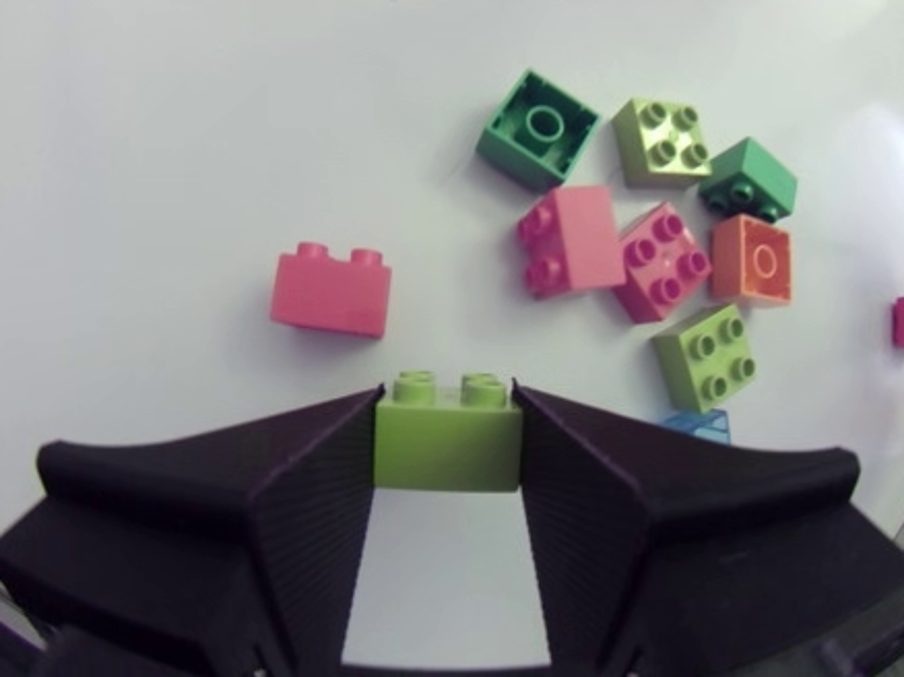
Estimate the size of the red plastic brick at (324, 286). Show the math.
Real size ≈ 3.1 cm
Edges: (274, 279), (387, 295)
Size in the image = √((387 − 274)² + (295 − 279)²) = 114 px
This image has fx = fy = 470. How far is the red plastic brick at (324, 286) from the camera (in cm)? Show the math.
Distance from the camera = focal length × real size ÷ size in the image = 470 × 3.1 ÷ 114 = 12.8 cm
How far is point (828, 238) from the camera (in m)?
0.19
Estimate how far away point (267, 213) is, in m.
0.15
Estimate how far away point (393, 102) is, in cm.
16.7
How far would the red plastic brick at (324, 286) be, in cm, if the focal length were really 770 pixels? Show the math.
Distance from the camera = focal length × real size ÷ size in the image = 770 × 3.1 ÷ 114 = 20.9 cm
